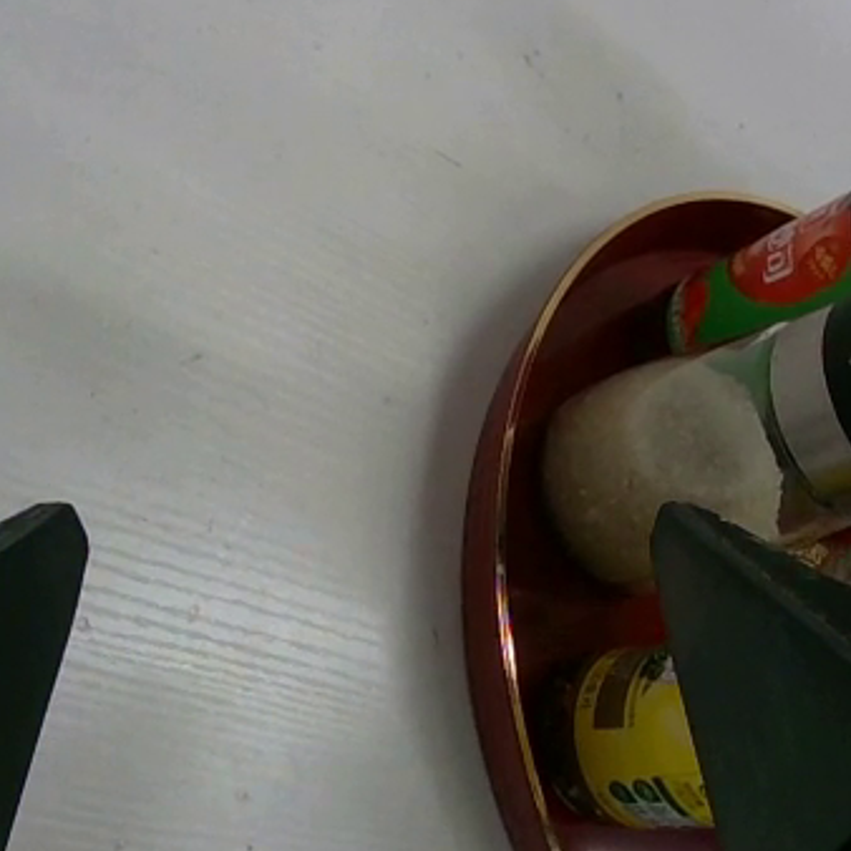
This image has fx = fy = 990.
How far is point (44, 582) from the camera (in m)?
0.14
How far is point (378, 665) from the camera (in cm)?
23.9
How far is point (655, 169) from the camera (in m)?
0.37
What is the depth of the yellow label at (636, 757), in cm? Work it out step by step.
Physical size ≈ 4.1 cm
Edges: (611, 654), (654, 827)
Size in the image = √((654 − 611)² + (827 − 654)²) = 178 px
Depth = focal length × physical size / size in the image = 990 × 4.1 / 178 = 22.8 cm
